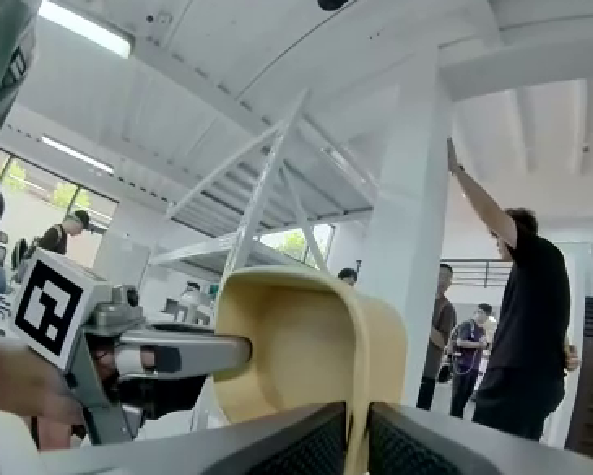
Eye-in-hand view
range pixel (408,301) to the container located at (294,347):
24.0in
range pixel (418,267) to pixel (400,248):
3.5in
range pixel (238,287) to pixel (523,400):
40.7in
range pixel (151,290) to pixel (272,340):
207.5in
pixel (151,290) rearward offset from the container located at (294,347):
173.5in
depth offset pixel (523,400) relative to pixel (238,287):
12.4in
